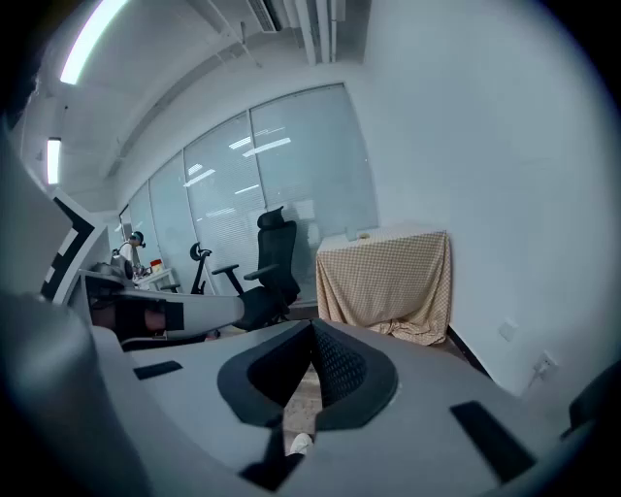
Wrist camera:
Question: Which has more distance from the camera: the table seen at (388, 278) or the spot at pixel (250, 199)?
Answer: The spot at pixel (250, 199)

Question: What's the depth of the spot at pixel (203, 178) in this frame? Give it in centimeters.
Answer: 145.5 cm

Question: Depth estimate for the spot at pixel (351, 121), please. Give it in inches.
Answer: 45.1 in

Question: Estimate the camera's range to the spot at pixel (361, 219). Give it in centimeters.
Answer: 136.1 cm

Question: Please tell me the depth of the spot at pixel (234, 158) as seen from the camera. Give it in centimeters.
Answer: 136.1 cm

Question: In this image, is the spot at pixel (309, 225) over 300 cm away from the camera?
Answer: No

